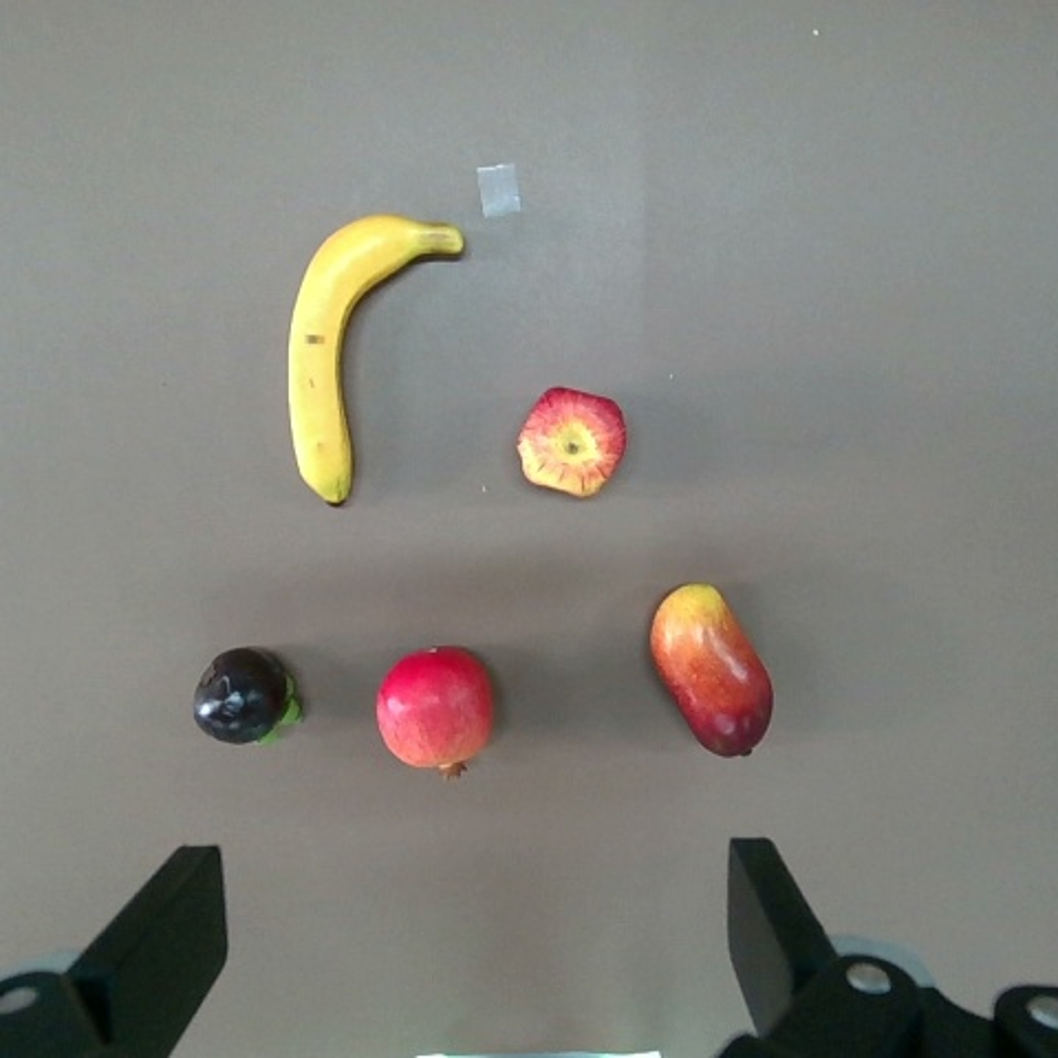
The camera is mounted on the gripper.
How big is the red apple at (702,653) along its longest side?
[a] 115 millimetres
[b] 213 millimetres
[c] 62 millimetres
a
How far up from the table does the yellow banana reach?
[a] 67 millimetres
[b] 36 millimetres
b
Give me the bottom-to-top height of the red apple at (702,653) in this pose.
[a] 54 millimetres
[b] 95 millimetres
a
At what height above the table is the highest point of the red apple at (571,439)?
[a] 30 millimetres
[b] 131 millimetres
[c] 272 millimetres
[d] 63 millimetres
d
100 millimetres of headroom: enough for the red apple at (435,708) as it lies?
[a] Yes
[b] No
a
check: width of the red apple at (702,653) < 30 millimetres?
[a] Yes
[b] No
b
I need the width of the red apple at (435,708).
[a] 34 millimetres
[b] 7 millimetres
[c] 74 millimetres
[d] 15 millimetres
c
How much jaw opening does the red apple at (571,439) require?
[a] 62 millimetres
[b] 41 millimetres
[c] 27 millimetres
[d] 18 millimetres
a
